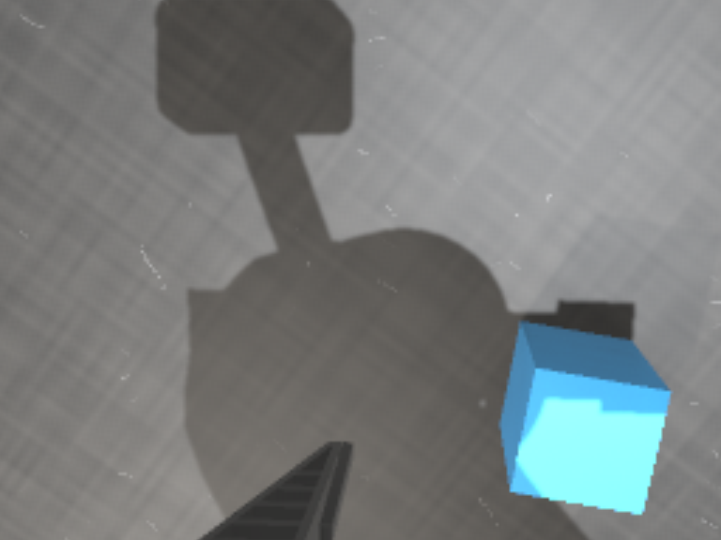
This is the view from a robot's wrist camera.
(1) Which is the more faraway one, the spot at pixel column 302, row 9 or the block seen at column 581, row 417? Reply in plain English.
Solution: The spot at pixel column 302, row 9 is the farther one.
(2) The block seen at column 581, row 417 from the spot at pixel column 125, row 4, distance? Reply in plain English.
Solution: Estimated: 8.2 inches.
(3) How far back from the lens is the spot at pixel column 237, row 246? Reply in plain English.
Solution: That's 11.6 inches.
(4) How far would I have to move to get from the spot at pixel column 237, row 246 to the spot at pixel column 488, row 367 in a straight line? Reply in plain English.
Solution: Estimated: 4.1 inches.
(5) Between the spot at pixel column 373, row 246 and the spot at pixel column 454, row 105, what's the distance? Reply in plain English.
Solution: I'd say 2.3 inches.
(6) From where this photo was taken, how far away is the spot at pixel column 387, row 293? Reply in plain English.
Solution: Roughly 11.5 inches from the viewpoint.
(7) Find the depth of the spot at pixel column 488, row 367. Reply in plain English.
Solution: Its depth is about 11.5 inches.
